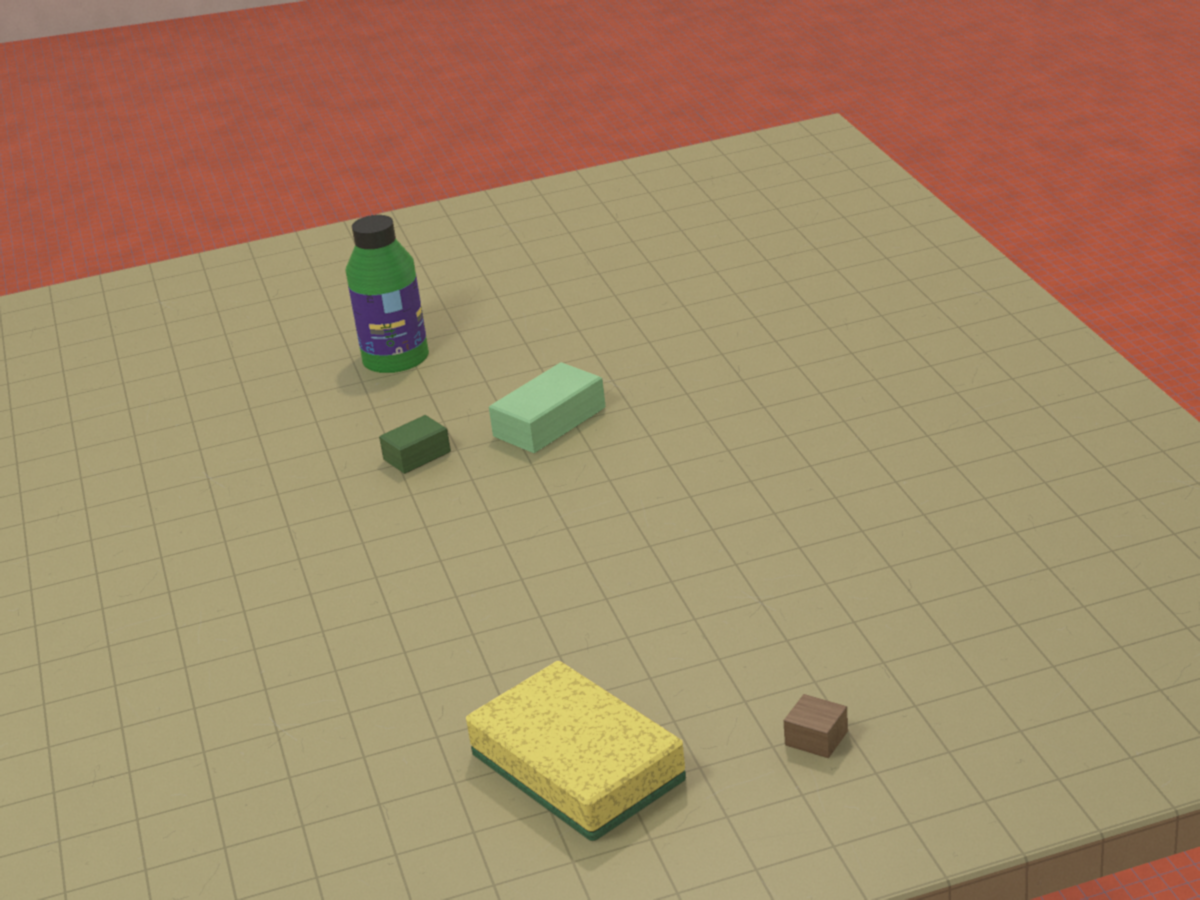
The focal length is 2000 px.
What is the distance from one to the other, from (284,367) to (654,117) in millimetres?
2176

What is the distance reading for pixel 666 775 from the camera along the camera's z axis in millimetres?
1034

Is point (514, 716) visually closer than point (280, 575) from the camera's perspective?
Yes

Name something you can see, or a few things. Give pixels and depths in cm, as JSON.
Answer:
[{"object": "block", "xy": [415, 444], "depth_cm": 133.0}, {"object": "bottle", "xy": [385, 298], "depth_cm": 142.5}]

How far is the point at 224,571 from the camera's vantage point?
1258 millimetres

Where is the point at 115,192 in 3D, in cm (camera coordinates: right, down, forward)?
(-85.4, -45.4, 351.7)

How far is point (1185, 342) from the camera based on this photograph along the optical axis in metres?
2.707

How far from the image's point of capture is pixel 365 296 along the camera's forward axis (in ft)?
4.677

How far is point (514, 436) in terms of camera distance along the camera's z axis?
52.98 inches

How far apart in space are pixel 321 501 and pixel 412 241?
0.388 metres

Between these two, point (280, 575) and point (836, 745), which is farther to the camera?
point (280, 575)

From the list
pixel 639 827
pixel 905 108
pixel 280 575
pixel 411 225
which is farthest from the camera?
pixel 905 108

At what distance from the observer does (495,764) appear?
1065mm

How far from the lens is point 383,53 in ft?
13.069

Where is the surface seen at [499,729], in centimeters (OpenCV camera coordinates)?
(-5.3, 14.8, 105.6)

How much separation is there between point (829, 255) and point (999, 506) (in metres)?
0.371

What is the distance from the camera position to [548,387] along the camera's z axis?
53.63 inches

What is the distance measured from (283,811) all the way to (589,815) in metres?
0.171
